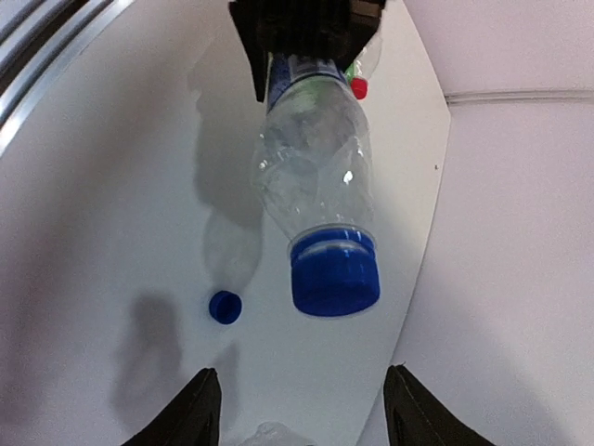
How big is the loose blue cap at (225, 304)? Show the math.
Real span ~ 3.0 cm
Opposite edges: (217, 322), (232, 292)
Apparent span = sqrt((232 - 217)**2 + (322 - 292)**2) = 34 px
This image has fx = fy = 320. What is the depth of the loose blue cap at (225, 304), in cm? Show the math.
Distance = focal length * real span / apparent span = 320 * 3.0 / 34 = 28.2 cm
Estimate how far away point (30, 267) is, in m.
0.16
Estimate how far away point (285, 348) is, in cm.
35.6
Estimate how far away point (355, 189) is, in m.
0.11
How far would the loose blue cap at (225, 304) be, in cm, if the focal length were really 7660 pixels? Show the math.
Distance = focal length * real span / apparent span = 7660 * 3.0 / 34 = 675.9 cm
